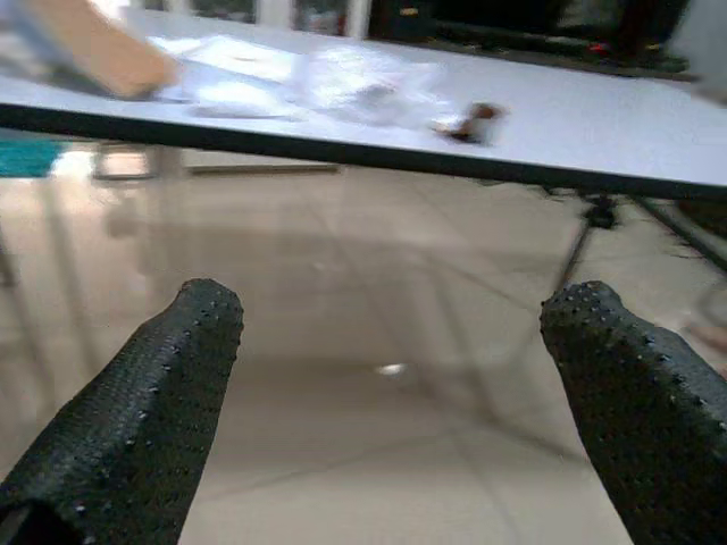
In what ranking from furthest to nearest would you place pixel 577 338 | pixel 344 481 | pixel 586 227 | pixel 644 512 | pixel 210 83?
pixel 586 227, pixel 344 481, pixel 210 83, pixel 577 338, pixel 644 512

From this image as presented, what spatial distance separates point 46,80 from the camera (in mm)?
411

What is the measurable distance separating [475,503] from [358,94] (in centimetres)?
75.6

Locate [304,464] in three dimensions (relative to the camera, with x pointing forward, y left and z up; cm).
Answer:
(86.3, 10.6, -37.4)

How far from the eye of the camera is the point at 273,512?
791 millimetres

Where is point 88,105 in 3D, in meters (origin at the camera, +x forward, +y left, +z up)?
(0.383, 0.226, 0.131)

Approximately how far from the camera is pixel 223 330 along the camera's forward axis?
94 millimetres

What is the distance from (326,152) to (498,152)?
16.3cm

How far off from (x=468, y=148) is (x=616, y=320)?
37.7cm

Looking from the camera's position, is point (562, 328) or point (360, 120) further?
point (360, 120)

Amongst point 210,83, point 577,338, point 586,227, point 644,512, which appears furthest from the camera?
point 586,227

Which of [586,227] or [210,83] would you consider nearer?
[210,83]

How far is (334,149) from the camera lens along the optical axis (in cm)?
40.9

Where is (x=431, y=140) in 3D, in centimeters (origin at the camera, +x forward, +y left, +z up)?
(44.0, -6.6, 11.8)

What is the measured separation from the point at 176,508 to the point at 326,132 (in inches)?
14.91

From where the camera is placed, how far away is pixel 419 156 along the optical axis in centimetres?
41.9

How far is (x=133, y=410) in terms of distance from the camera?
0.201ft

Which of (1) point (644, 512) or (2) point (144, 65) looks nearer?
(1) point (644, 512)

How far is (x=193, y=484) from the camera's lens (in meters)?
0.078

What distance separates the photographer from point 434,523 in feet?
2.676

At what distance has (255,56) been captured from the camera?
464 millimetres

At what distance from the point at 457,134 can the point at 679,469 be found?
0.424 meters

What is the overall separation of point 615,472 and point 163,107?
423 mm
